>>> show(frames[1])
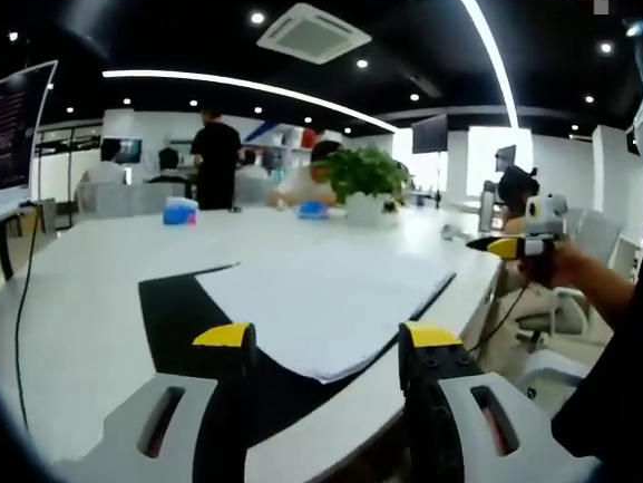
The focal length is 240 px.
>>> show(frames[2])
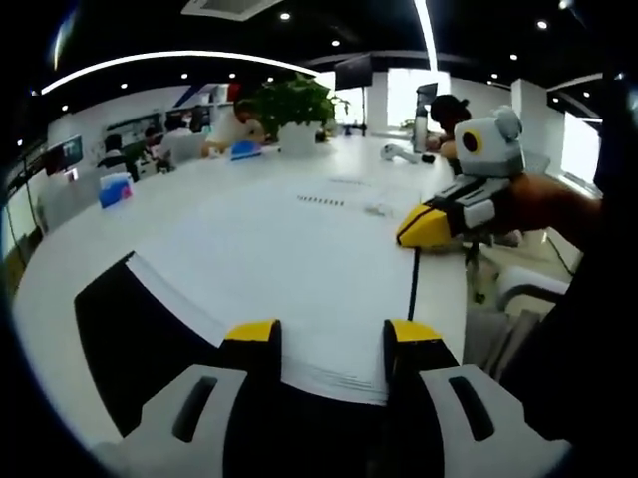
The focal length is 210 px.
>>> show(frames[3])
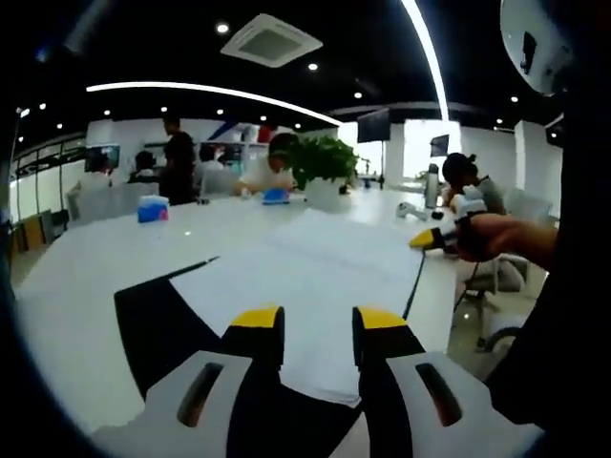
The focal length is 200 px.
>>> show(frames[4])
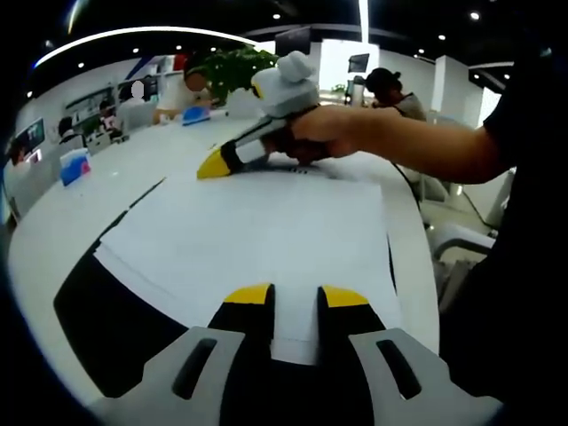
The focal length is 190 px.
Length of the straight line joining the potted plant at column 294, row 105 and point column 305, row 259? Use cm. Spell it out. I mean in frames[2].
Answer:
sixty-three centimetres
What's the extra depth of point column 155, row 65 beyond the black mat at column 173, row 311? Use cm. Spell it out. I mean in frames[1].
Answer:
one hundred ninety-six centimetres
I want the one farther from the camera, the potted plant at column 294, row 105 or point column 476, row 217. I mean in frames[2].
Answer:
the potted plant at column 294, row 105
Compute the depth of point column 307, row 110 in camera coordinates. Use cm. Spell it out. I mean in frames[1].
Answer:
five hundred fifty-two centimetres
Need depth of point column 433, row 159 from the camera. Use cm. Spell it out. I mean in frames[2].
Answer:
sixty-six centimetres
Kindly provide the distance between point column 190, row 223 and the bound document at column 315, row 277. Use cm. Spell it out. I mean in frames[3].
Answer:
forty-nine centimetres
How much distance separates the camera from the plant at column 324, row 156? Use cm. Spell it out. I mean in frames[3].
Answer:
seventy-four centimetres
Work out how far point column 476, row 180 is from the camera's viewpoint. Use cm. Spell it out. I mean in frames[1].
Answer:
four hundred twenty-five centimetres
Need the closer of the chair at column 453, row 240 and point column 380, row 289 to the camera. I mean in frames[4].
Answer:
point column 380, row 289
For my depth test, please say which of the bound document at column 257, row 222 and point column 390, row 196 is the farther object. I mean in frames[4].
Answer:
point column 390, row 196
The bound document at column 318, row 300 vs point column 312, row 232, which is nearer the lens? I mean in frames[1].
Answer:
the bound document at column 318, row 300
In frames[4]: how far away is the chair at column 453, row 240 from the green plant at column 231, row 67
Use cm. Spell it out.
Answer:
eighty-two centimetres
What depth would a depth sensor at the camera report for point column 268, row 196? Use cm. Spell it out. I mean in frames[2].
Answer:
thirty-three centimetres
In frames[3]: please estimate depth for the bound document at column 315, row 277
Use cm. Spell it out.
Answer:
twenty-eight centimetres
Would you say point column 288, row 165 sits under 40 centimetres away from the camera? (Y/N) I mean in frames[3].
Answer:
N
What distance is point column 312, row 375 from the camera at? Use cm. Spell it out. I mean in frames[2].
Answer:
nine centimetres
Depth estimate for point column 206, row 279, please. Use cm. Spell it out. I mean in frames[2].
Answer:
sixteen centimetres
